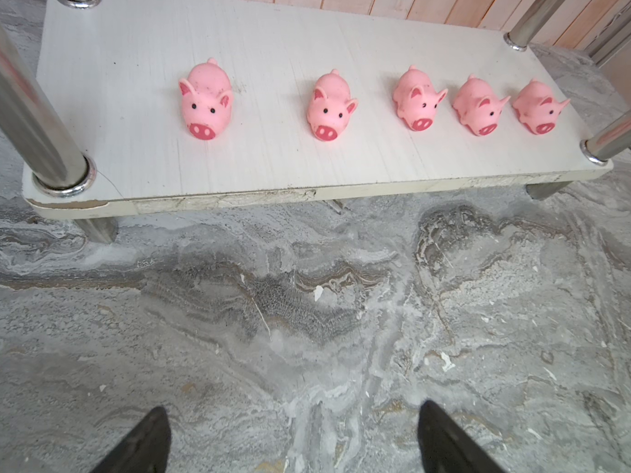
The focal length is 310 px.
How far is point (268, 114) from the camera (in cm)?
22.8
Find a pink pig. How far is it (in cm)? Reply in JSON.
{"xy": [206, 93], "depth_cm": 18.9}
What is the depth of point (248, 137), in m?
0.216
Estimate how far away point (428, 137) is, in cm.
25.8
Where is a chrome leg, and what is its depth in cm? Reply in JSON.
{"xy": [99, 228], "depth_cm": 21.2}
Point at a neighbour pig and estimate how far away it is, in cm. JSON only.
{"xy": [536, 106], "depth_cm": 28.2}
